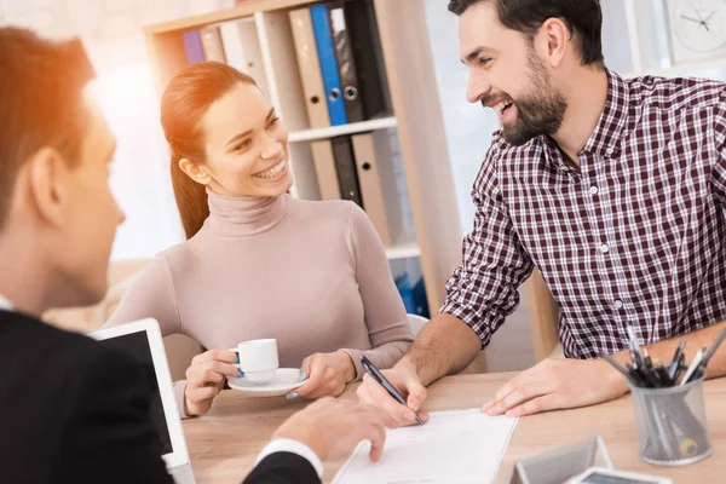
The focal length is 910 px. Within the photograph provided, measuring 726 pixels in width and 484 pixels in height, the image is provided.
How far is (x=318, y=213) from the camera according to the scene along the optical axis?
6.37 feet

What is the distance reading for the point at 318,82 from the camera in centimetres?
272

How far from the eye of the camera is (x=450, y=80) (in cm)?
292

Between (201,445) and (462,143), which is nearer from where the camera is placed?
(201,445)

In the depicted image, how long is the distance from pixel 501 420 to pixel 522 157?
25.7 inches

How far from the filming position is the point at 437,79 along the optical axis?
293 centimetres

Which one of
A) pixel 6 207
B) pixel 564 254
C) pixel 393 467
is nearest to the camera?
pixel 6 207

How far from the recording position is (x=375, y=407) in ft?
4.37

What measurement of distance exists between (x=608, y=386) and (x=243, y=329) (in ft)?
2.63

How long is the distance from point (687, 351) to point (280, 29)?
1739 millimetres

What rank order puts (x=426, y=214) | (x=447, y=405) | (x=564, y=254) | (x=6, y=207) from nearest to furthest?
(x=6, y=207) < (x=447, y=405) < (x=564, y=254) < (x=426, y=214)

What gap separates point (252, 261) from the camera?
6.20 feet

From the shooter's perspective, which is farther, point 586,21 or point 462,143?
point 462,143

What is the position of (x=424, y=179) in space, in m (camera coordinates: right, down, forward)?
(0.18, -0.19, 2.73)

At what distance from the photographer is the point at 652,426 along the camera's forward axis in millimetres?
1093

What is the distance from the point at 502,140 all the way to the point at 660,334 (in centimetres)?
49

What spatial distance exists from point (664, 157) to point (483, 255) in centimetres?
41

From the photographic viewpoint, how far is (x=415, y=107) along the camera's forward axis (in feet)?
8.87

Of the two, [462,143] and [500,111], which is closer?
[500,111]

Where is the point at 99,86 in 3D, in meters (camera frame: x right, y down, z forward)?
(-0.96, -0.56, 3.29)

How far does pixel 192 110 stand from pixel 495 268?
0.70 metres

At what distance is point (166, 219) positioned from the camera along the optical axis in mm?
3518

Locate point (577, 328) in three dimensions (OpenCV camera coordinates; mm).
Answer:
(430, 173, 1814)
